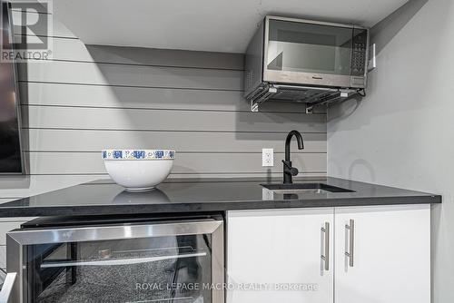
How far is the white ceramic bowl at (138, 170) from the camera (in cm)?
111.2
